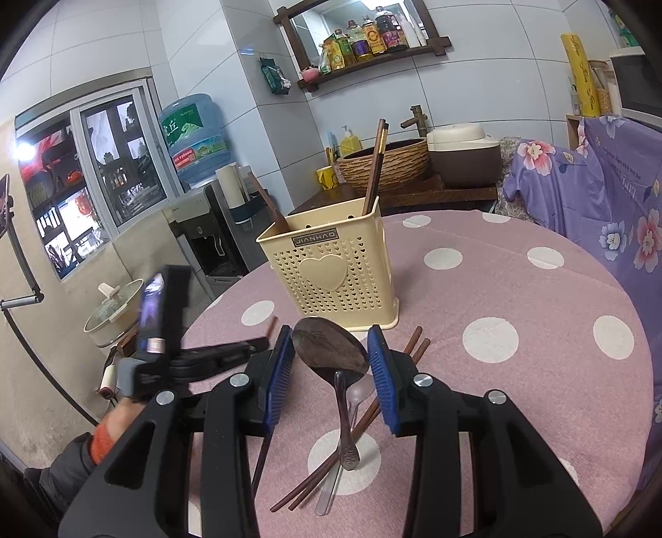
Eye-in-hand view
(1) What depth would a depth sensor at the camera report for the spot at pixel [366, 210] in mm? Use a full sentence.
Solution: Along the camera's viewing axis, the spot at pixel [366, 210] is 292 millimetres out.
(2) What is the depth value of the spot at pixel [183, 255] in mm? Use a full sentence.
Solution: From where the picture was taken, the spot at pixel [183, 255] is about 1085 millimetres away.
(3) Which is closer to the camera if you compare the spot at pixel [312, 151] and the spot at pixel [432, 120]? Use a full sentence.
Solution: Of the spot at pixel [312, 151] and the spot at pixel [432, 120], nearest the camera position is the spot at pixel [432, 120].
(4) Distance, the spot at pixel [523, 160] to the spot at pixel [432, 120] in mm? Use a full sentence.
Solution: Between the spot at pixel [523, 160] and the spot at pixel [432, 120], the distance is 554 millimetres.
